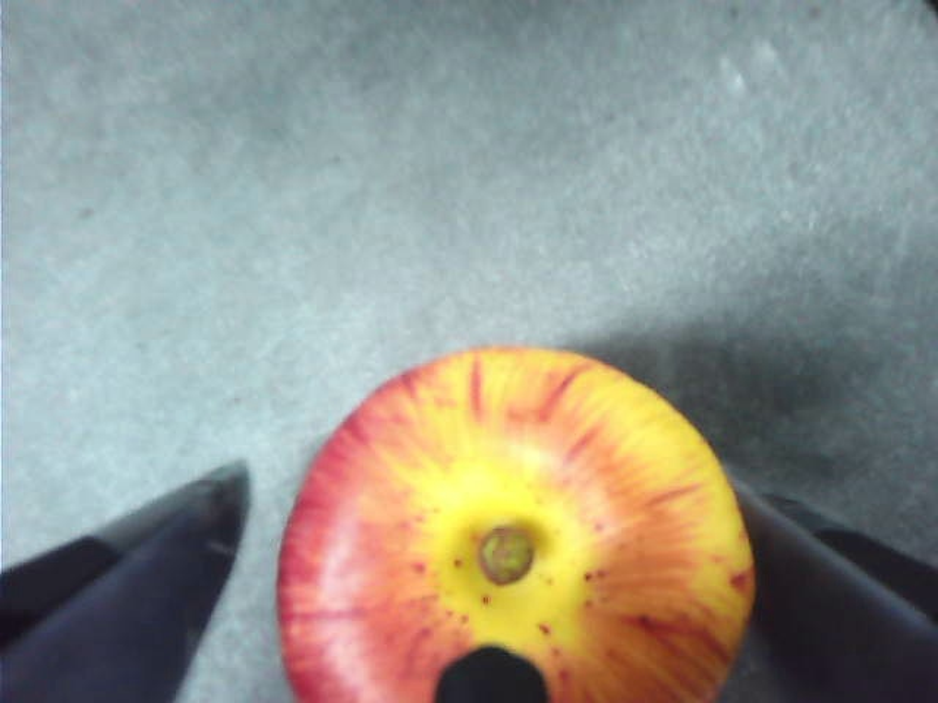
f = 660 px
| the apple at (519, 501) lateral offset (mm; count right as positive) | 5 |
